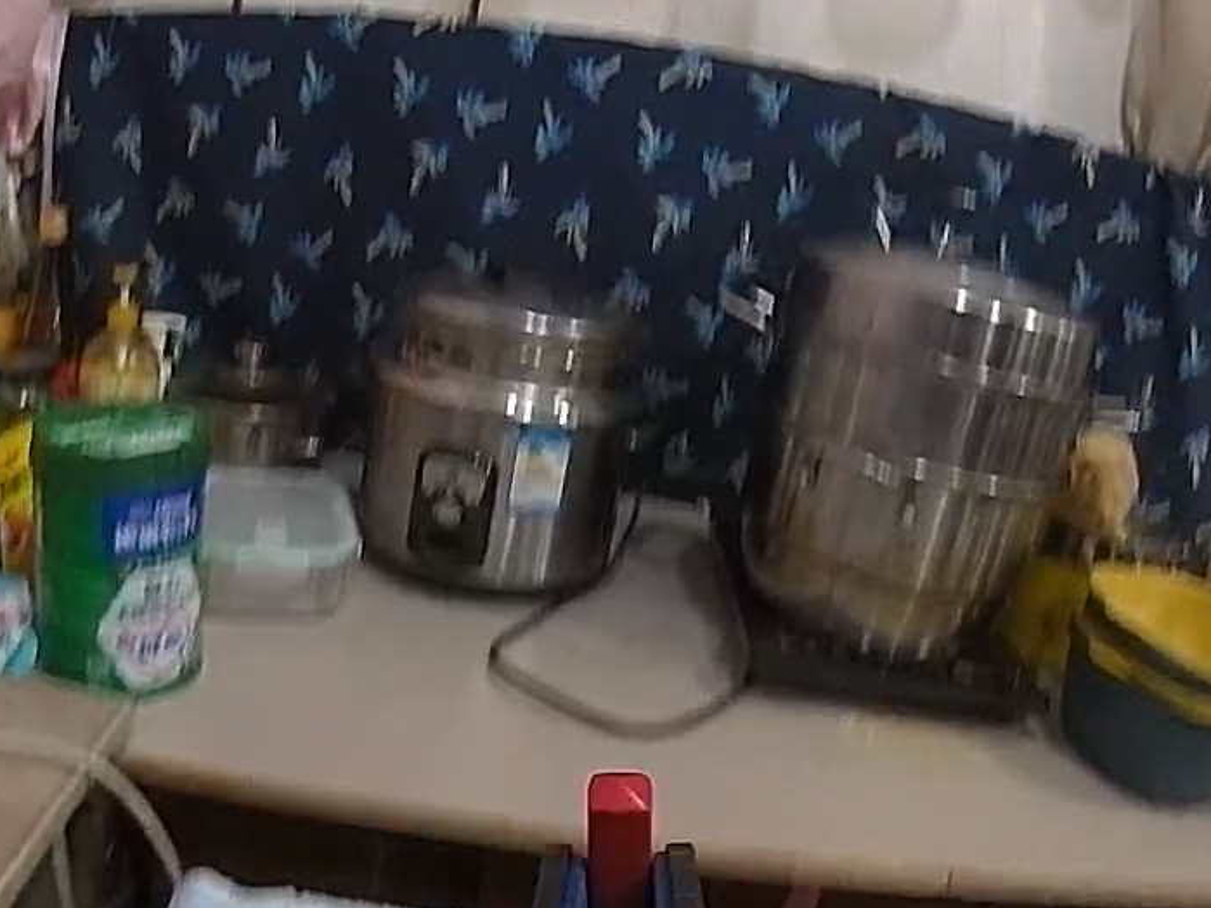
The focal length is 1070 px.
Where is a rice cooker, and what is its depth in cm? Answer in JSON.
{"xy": [506, 453], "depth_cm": 87.9}
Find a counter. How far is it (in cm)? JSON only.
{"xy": [444, 739], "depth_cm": 73.5}
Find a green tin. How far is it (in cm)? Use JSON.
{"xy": [123, 548], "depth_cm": 63.8}
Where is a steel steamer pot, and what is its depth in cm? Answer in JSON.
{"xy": [927, 446], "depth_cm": 80.0}
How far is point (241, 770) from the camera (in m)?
0.65
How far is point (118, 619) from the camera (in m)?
0.65
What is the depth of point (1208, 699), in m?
0.76
